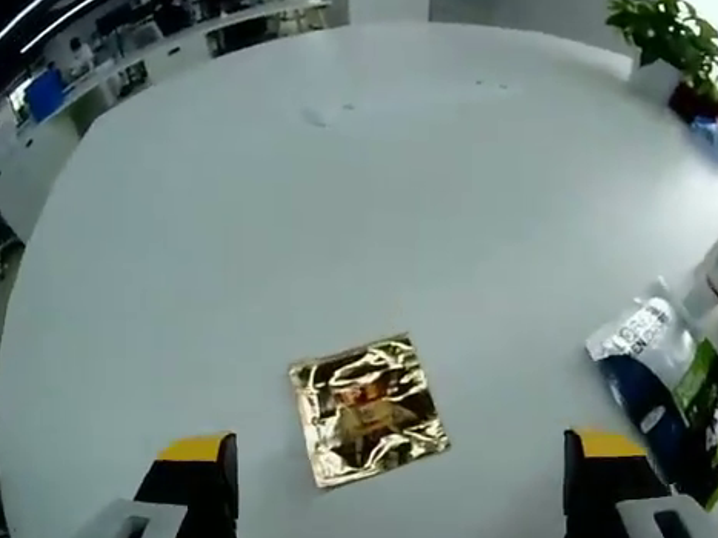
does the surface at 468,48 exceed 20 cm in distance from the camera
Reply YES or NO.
YES
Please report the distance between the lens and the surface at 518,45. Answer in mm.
Roughly 619 mm.
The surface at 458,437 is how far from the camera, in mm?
130 mm, roughly.
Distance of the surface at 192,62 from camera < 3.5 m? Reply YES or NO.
YES
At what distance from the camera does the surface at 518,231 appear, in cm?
It's roughly 20.5 cm from the lens.
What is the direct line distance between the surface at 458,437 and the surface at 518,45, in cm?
~90.0 cm
